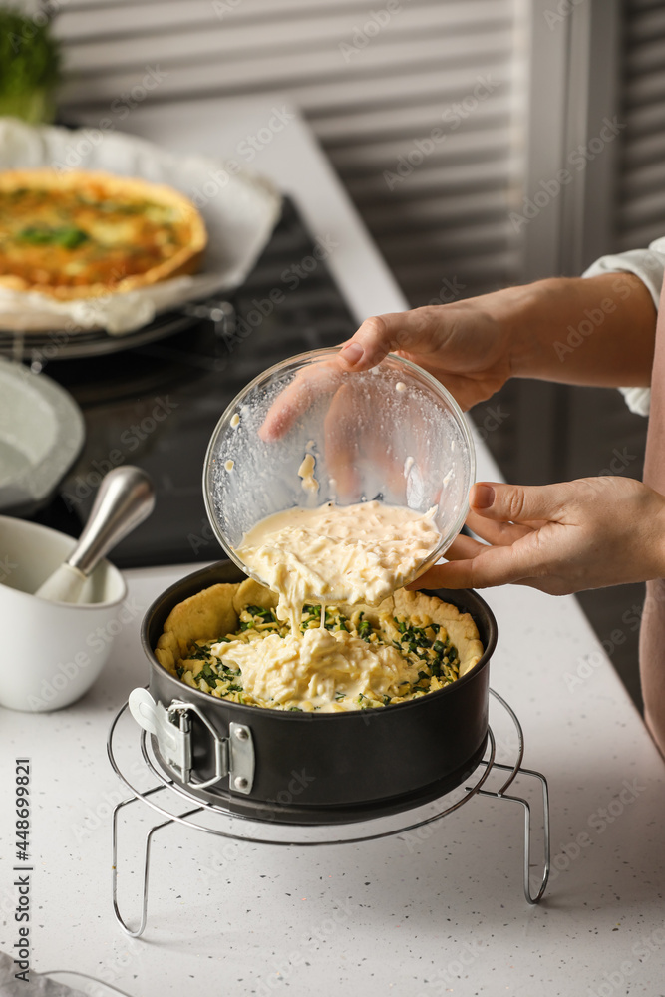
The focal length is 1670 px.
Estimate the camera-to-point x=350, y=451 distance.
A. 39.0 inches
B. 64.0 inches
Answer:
A
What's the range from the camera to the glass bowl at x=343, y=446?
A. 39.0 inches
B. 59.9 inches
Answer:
A
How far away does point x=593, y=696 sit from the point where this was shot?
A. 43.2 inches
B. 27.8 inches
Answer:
A
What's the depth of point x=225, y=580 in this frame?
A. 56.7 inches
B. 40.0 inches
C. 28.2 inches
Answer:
B
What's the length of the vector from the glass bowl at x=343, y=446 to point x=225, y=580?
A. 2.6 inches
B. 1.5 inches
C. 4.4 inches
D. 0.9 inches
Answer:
C
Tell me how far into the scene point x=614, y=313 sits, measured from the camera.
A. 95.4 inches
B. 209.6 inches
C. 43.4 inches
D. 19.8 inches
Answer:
C
